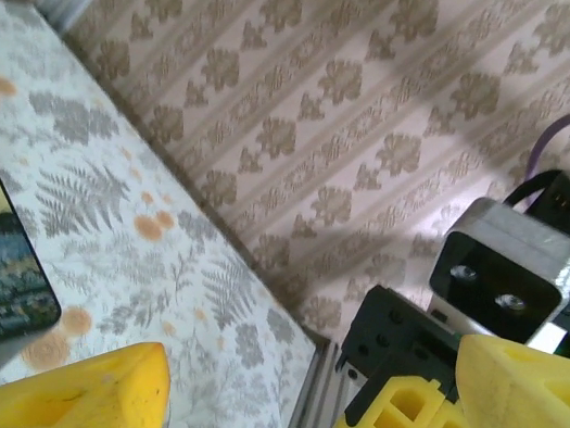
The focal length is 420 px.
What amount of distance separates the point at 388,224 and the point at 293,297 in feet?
0.70

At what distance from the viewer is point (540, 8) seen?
54.2 centimetres

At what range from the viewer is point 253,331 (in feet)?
1.96

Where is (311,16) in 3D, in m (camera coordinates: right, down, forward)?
(0.039, -0.293, 0.618)

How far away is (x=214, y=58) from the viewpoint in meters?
0.67

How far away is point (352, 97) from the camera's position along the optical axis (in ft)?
2.08

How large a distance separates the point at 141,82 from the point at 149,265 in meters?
0.36

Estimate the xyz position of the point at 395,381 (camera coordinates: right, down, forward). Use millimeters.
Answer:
(42, 64, 160)

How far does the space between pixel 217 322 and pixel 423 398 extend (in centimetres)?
42.8

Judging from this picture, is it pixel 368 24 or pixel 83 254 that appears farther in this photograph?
pixel 368 24

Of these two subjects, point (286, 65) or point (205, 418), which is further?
point (286, 65)

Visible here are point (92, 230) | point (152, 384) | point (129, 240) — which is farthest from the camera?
point (129, 240)

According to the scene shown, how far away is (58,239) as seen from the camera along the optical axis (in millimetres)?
444

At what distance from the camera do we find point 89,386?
0.241 ft

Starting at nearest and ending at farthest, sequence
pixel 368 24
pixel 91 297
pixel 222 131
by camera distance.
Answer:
1. pixel 91 297
2. pixel 368 24
3. pixel 222 131

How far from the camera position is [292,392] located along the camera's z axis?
0.58m

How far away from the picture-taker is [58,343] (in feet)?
1.24

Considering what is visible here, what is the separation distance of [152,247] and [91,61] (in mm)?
396

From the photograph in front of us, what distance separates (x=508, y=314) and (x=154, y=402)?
0.398ft

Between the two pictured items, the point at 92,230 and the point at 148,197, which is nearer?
the point at 92,230

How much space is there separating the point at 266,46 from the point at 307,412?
0.54 m

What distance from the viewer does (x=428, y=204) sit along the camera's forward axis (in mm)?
646

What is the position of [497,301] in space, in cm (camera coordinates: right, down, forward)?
(7.6, 3.1, 14.8)
